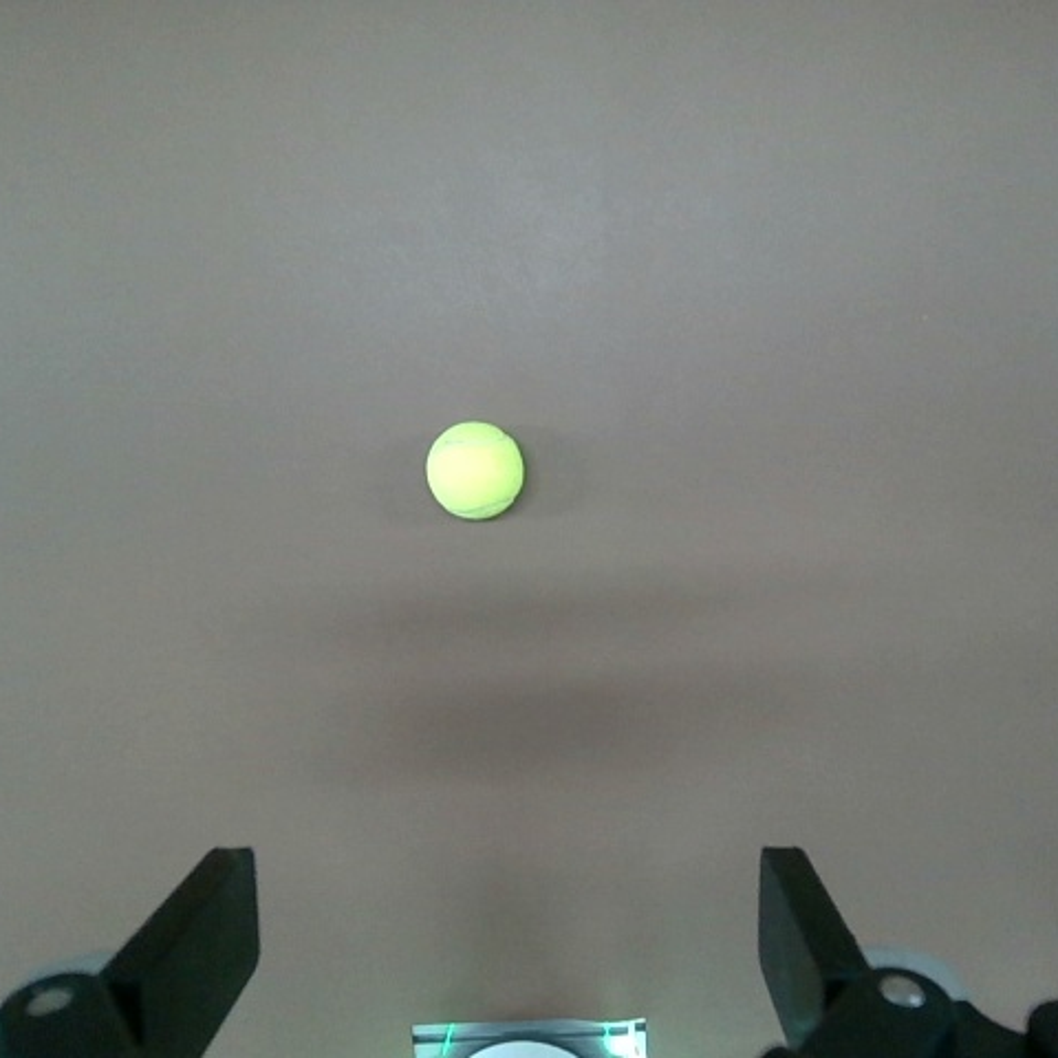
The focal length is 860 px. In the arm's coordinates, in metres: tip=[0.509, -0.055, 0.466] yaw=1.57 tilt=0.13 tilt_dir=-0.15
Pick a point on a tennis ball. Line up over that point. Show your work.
Tennis ball: at (474, 470)
Spot straight below the gripper: (562, 489)
Error right in the picture ~ -0.057 m
Error up in the picture ~ 0.020 m
Picture right, in the arm's axes = (cos(yaw), sin(yaw)) = (cos(1.57), sin(1.57)) = (0.001, 1.000)
Picture up, in the arm's axes = (-sin(yaw), cos(yaw)) = (-1.000, 0.001)
Move = error right * picture right + error up * picture up = -0.057 * (0.001, 1.000) + 0.020 * (-1.000, 0.001) = (-0.020, -0.057) m
Goal = tip + move = (0.509, -0.055) + (-0.020, -0.057) = (0.489, -0.112) m
Distance to move = sqrt((-0.020)**2 + (-0.057)**2) = 0.060 m
Already lined up (within 0.02 m)? 0.060 >= 0.02, so no
